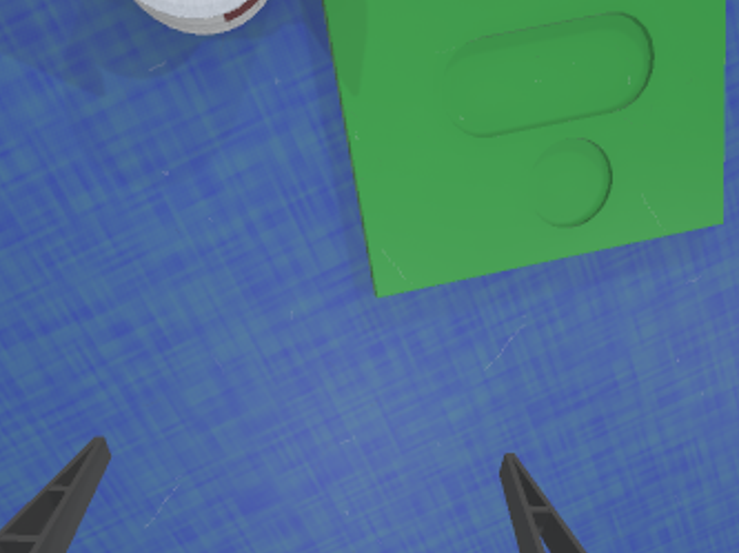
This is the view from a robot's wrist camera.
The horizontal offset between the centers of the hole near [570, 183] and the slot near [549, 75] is 60 millimetres.
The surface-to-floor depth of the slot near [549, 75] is 4 millimetres.
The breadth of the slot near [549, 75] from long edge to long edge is 51 millimetres.
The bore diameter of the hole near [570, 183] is 51 millimetres.
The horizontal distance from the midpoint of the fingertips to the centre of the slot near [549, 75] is 190 millimetres.
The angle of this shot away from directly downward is 15 degrees.
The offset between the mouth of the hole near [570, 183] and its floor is 3 millimetres.
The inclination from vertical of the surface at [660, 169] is 90 degrees.
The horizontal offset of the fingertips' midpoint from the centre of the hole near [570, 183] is 175 millimetres.
